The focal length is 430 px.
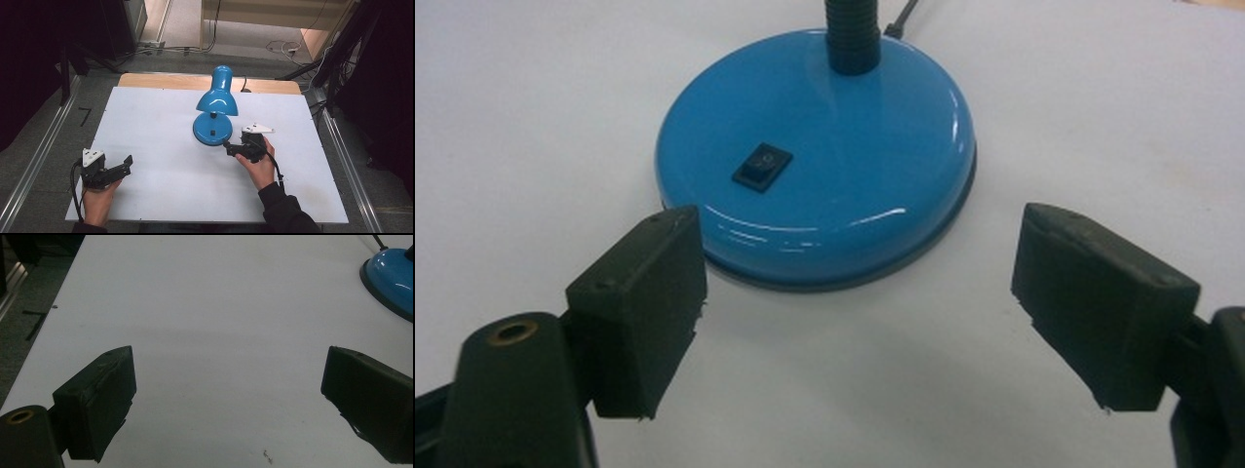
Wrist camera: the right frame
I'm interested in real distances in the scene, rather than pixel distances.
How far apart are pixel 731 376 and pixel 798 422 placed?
1.12 inches

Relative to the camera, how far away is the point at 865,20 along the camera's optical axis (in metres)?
0.176

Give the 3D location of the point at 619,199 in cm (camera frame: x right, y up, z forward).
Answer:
(-9.7, 1.6, 19.5)

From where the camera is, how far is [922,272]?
16.5 cm

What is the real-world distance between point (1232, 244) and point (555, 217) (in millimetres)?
280

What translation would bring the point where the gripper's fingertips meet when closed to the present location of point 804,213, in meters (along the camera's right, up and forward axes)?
(-0.017, 0.014, 0.043)

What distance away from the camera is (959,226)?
0.174 m

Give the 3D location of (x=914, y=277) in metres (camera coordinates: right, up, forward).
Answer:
(0.033, -0.017, 0.164)

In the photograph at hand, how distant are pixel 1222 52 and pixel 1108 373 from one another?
23.9cm

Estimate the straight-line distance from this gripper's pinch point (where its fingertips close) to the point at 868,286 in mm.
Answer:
53

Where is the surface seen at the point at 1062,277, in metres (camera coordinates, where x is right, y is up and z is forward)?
(0.047, -0.009, 0.085)

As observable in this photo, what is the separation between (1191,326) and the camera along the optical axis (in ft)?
0.224

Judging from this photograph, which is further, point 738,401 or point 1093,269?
point 738,401

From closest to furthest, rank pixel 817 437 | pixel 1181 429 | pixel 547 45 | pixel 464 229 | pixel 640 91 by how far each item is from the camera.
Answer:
pixel 1181 429 < pixel 817 437 < pixel 464 229 < pixel 640 91 < pixel 547 45

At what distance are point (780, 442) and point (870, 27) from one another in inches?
6.48

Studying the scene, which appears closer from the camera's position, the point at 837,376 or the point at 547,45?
the point at 837,376

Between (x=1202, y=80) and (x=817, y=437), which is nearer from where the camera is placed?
(x=817, y=437)

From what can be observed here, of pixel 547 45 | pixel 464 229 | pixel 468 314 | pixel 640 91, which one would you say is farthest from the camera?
pixel 547 45

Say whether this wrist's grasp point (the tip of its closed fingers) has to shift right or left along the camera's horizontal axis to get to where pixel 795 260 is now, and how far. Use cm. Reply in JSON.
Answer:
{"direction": "left", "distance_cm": 2.1}

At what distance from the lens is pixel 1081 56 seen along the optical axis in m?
0.225

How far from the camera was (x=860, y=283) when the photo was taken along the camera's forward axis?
0.163m

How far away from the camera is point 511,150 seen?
0.221 metres

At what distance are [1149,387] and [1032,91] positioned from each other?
0.179 metres

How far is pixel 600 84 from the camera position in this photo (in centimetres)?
24.3

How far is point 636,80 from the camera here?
9.54 inches

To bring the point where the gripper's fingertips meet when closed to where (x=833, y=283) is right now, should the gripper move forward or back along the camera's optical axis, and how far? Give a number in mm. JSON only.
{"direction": "forward", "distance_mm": 48}

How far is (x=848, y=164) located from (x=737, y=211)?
0.046m
